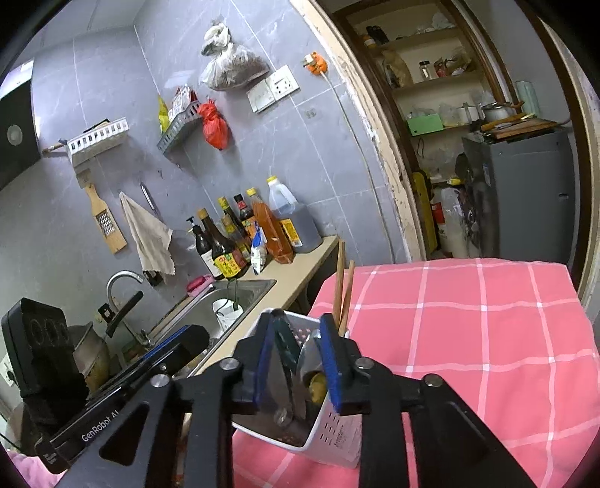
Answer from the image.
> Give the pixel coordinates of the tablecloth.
469,338
